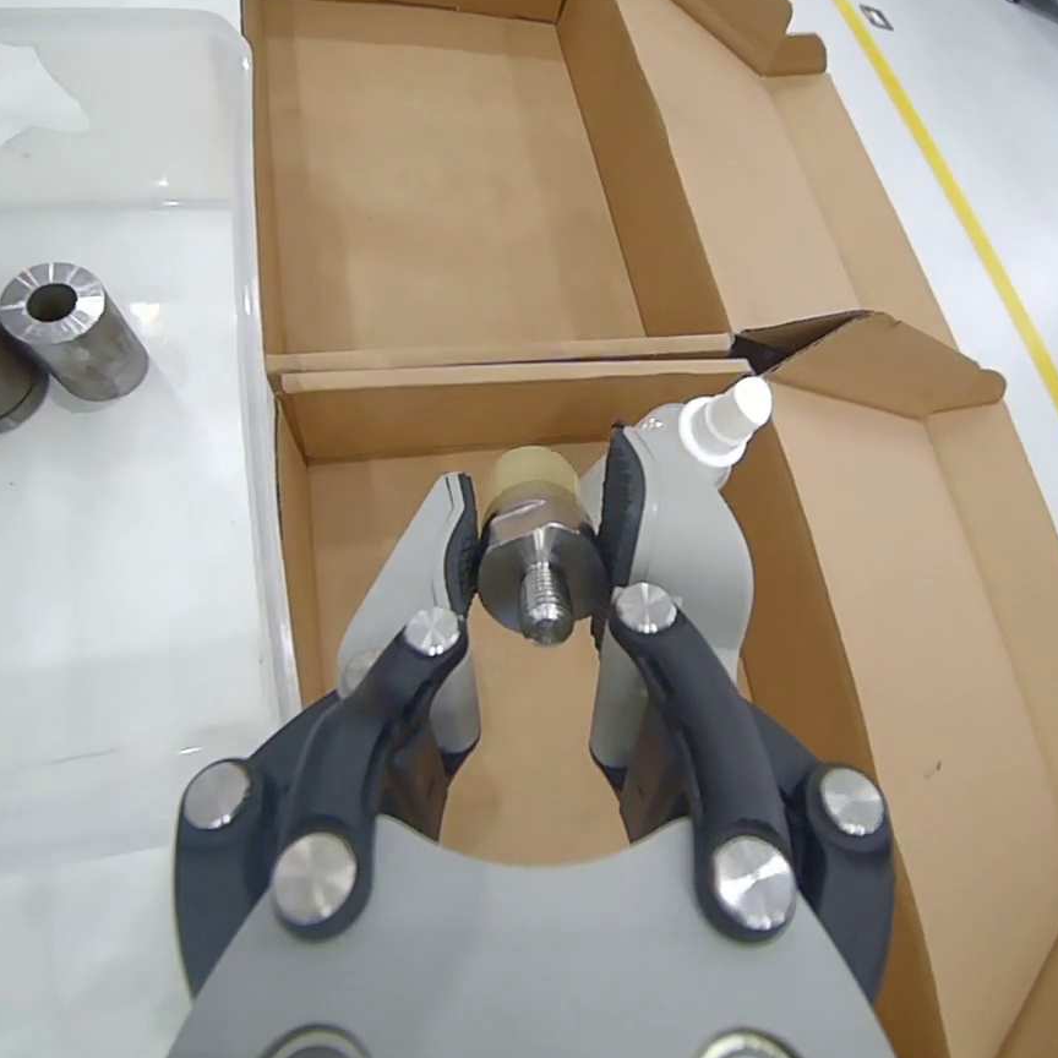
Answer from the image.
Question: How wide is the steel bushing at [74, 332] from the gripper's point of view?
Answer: Approx. 4 cm

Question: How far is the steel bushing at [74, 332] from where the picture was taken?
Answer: Approx. 22 cm

